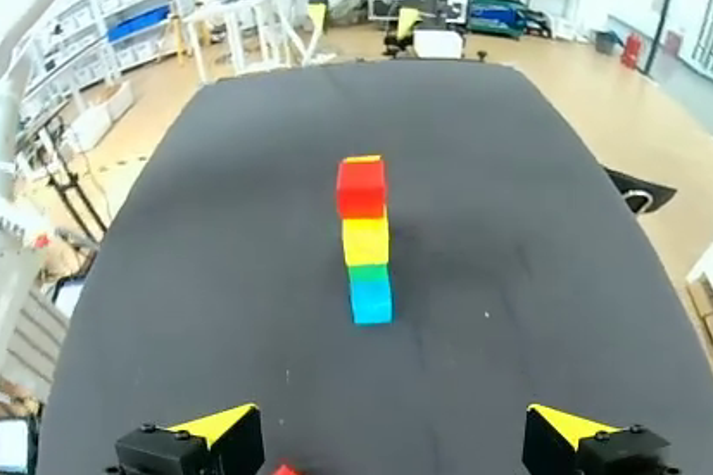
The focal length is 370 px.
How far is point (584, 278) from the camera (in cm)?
33.5
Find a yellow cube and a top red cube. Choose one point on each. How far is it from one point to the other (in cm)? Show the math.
Yellow cube: at (366, 242), depth ~ 24.6 cm
Top red cube: at (363, 187), depth ~ 22.2 cm
Gap in the image plane ~ 3.2 cm
Depth gap = 24.6 - 22.2 = 2.4 cm
Distance = sqrt(gap in the image plane**2 + depth gap**2) = sqrt(3.2**2 + 2.4**2) = 4.0 cm
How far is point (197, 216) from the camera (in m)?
0.370
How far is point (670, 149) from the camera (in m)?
2.098
